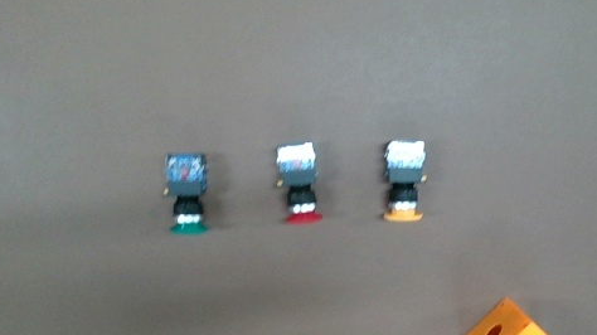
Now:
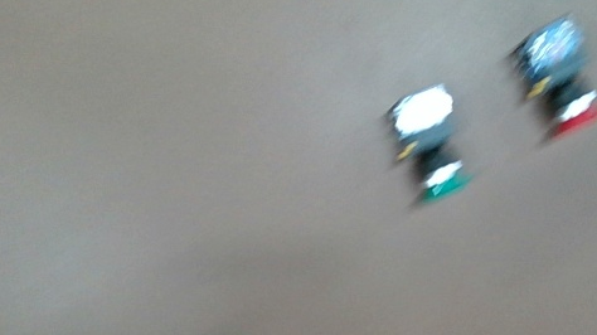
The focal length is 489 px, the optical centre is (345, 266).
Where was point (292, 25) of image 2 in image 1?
[116, 65]
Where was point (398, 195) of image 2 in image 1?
[161, 219]
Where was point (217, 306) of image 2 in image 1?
[1, 246]
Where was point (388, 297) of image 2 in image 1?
[133, 288]
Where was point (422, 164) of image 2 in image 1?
[177, 205]
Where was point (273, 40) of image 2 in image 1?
[98, 71]
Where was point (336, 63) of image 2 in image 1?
[141, 106]
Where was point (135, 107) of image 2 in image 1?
out of view
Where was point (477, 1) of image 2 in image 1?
[262, 102]
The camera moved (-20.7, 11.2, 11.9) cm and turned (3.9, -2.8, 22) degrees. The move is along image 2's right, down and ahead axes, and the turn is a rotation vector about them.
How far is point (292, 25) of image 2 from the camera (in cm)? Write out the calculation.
In image 1: (116, 65)
Lens distortion: small
Without the rotation = (116, 65) rotated by (-3.9, 2.8, -22) degrees = (98, 197)
Disparity in x = 98 - 292 = -194 px
Pixels from centre = 98 - 345 = -247 px
Depth = (focal length · move right - pixels from centre · move ahead) / disparity = (489 · (-20.7) - (-247) · 11.9) / (-194) = (-10122.3 - (-2939.3)) / (-194) = -7183 / (-194) = 37.0 cm
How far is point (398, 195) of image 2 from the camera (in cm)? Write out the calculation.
In image 1: (161, 219)
Lens distortion: small
Without the rotation = (161, 219) rotated by (-3.9, 2.8, -22) degrees = (189, 319)
Disparity in x = 189 - 398 = -209 px
Pixels from centre = 189 - 345 = -156 px
Depth = (focal length · move right - pixels from centre · move ahead) / disparity = (489 · (-20.7) - (-156) · 11.9) / (-209) = (-10122.3 - (-1856.4)) / (-209) = -8265.9 / (-209) = 39.5 cm
